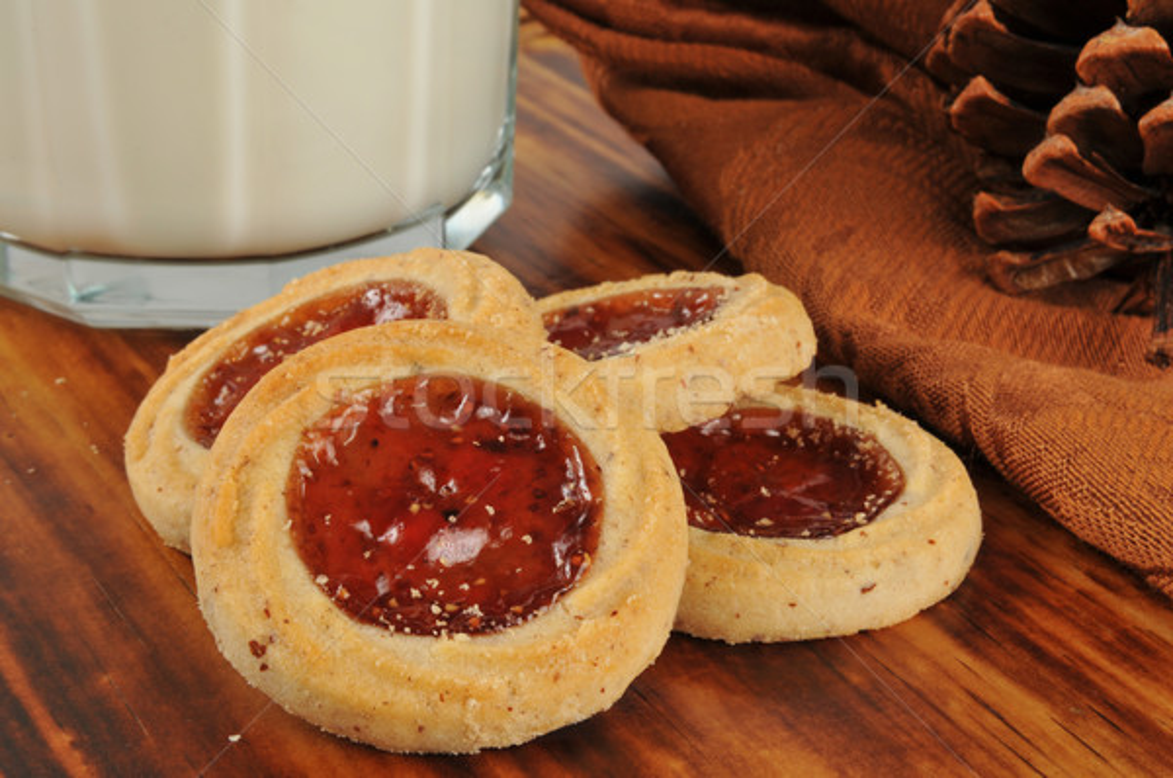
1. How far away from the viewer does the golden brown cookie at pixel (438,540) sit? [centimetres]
22.7 cm or so.
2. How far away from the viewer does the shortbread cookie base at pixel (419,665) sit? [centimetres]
21.8 cm or so.
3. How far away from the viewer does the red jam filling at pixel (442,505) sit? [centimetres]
22.9 cm or so.
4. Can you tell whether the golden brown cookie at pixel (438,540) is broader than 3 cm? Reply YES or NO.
YES
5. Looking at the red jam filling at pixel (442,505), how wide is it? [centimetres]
Approximately 3.5 cm.
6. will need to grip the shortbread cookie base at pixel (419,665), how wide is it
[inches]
Around 2.1 in, I'd say.
